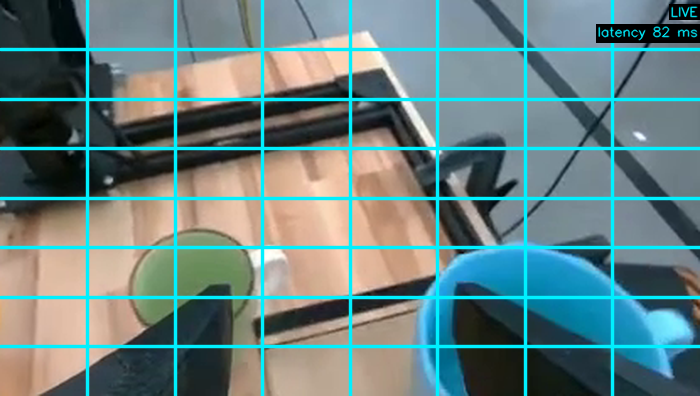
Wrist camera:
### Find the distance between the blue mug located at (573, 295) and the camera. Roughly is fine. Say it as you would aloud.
twenty-four centimetres

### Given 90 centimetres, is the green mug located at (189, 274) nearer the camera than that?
yes

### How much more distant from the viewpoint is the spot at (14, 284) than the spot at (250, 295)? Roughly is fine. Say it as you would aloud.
eleven centimetres

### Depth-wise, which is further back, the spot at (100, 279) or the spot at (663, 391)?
the spot at (100, 279)

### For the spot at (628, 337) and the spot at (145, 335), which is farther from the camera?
the spot at (628, 337)

